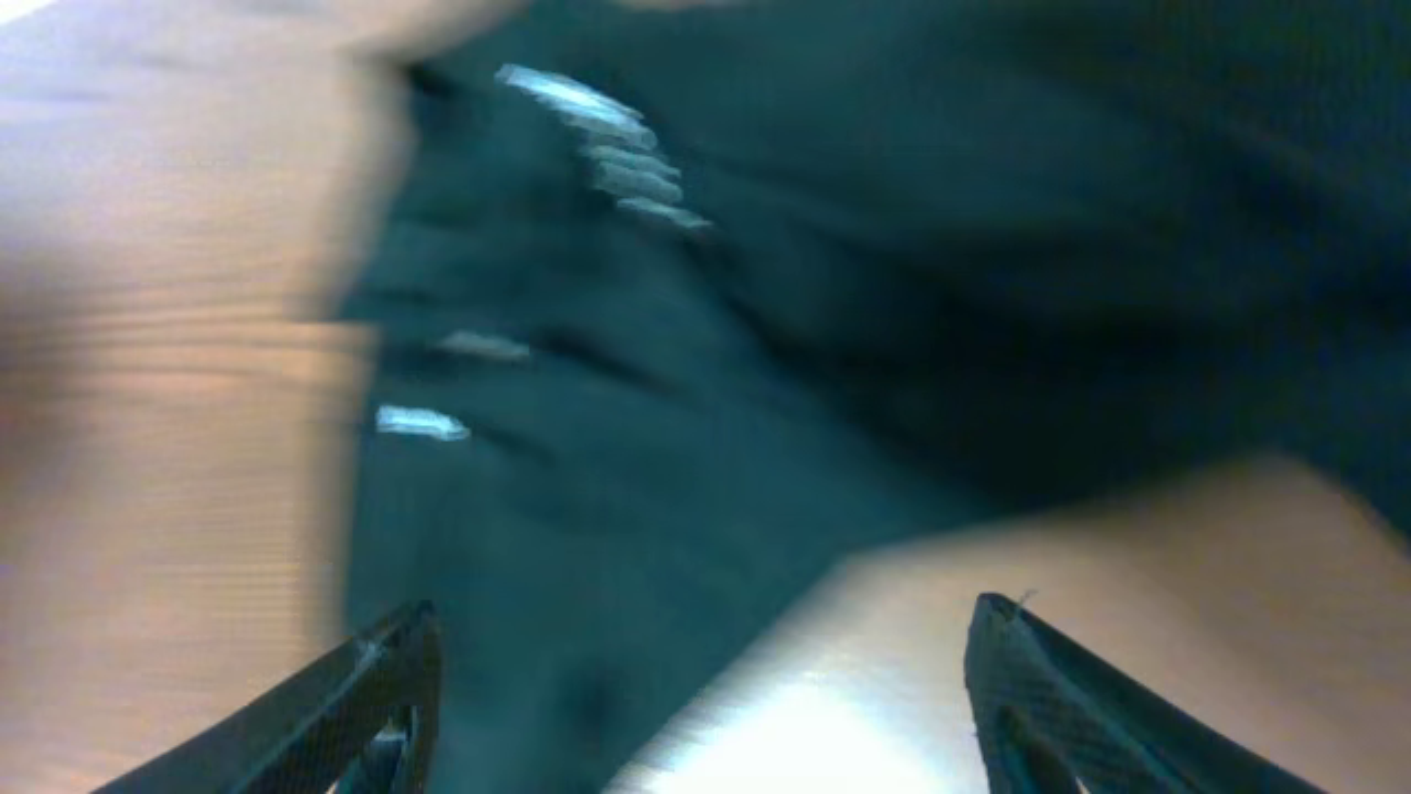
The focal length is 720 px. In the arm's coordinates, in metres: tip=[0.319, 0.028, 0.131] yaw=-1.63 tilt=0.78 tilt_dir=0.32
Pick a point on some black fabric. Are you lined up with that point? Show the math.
Black fabric: at (1037, 296)
Going straight down, the gripper lands at: (858, 624)
Gap right in the picture: about 0.063 m
Gap up in the picture: about 0.100 m
Picture right, in the arm's axes = (cos(yaw), sin(yaw)) = (cos(-1.63), sin(-1.63)) = (-0.059, -0.998)
Picture up, in the arm's axes = (-sin(yaw), cos(yaw)) = (0.998, -0.059)
Move = gap right * picture right + gap up * picture up = 0.063 * (-0.059, -0.998) + 0.100 * (0.998, -0.059) = (0.096, -0.069) m
New position = tip + move = (0.319, 0.028) + (0.096, -0.069) = (0.415, -0.041) m
Length of the move = sqrt(0.096^2 + (-0.069)^2) = 0.118 m
Lined up (within 0.02 m)? 0.118 >= 0.02, so no
